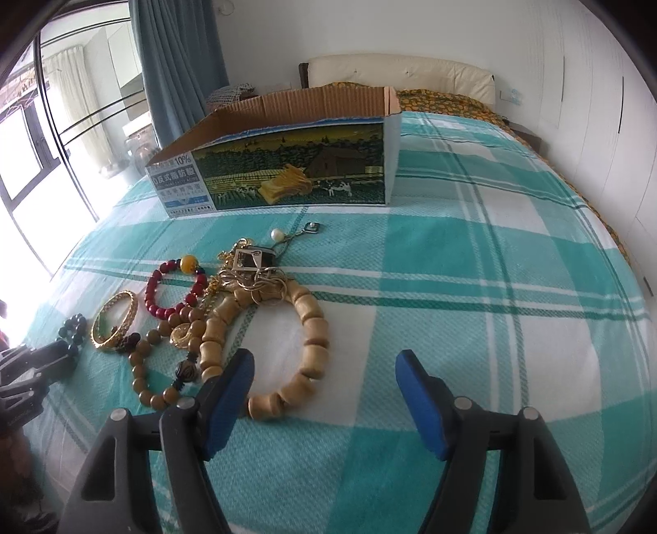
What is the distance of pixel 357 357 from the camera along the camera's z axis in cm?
13.3

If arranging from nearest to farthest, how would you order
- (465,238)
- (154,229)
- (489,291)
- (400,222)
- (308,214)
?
1. (489,291)
2. (465,238)
3. (400,222)
4. (308,214)
5. (154,229)

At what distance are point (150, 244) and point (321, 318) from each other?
0.778 feet

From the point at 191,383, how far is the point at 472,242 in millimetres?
228

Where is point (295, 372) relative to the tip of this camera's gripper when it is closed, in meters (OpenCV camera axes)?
(-0.017, 0.012, 0.002)

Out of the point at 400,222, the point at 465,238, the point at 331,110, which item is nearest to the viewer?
the point at 465,238

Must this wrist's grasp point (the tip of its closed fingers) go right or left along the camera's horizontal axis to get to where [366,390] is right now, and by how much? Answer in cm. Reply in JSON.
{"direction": "right", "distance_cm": 2.1}

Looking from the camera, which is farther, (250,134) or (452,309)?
(250,134)

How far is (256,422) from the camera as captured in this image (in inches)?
4.52

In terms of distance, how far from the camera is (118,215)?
1.109ft

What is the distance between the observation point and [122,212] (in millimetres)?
344

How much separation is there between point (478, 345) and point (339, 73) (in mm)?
2291

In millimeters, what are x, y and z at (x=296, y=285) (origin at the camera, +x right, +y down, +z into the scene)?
(-17, 1, 156)

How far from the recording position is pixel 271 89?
1874mm

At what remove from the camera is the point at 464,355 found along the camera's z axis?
122mm

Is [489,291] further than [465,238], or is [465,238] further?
[465,238]

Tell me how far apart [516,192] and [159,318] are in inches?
15.29

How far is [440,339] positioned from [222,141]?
234mm

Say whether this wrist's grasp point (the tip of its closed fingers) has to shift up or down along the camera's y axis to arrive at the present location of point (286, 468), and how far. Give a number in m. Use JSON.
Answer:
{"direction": "down", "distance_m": 0.052}

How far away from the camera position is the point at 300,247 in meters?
0.199

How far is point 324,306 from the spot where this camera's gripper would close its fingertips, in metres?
0.037

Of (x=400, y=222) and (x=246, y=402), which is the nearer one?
(x=246, y=402)

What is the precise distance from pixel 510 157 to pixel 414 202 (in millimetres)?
265

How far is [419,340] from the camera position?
134 mm

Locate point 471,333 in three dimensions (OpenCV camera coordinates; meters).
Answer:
(0.088, 0.029, 0.130)

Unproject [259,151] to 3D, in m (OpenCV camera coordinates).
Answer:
(-0.057, -0.117, 0.195)

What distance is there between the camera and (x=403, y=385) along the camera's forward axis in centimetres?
10.1
